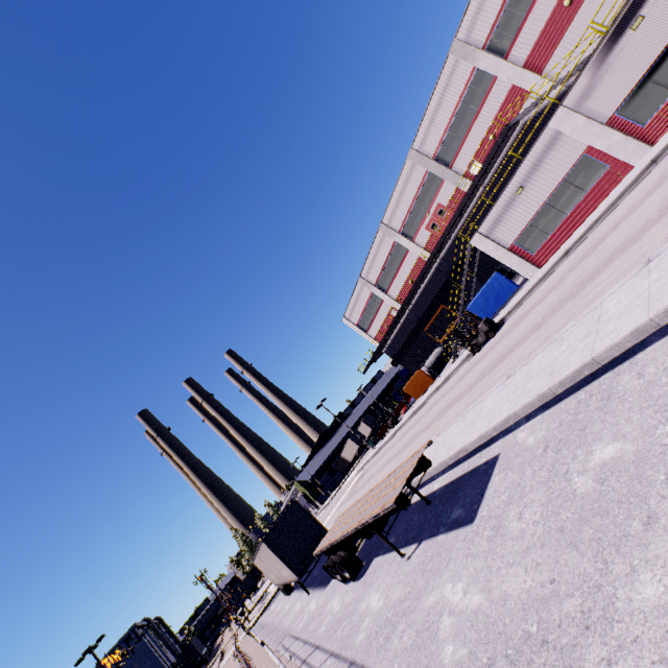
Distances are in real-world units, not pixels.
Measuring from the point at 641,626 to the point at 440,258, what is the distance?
35022 millimetres

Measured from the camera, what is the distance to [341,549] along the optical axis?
13172 mm

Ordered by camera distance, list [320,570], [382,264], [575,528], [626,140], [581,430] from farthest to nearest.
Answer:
[382,264]
[320,570]
[626,140]
[581,430]
[575,528]

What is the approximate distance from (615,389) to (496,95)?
28.3m

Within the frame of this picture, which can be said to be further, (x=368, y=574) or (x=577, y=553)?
(x=368, y=574)

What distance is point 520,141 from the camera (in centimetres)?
2623

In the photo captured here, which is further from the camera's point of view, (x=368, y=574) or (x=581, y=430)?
(x=368, y=574)

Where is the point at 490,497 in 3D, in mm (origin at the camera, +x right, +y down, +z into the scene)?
(3643, 3813, 7797)

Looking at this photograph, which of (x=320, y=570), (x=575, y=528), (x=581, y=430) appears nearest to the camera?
(x=575, y=528)

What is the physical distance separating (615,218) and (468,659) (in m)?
17.2

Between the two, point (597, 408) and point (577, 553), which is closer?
point (577, 553)

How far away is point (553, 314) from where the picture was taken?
42.0 ft

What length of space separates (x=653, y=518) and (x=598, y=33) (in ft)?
98.9

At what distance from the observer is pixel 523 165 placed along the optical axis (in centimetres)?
2034

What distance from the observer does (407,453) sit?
21125mm

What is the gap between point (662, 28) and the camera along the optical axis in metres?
14.8

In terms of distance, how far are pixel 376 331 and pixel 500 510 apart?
40211mm

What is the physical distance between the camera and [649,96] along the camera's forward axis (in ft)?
52.7

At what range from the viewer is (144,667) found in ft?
215

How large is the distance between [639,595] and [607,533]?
1.00 m

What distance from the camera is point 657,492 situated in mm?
4059

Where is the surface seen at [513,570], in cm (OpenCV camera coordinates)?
(288, 380, 538)

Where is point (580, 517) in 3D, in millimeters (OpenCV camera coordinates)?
(3603, 2674, 4875)
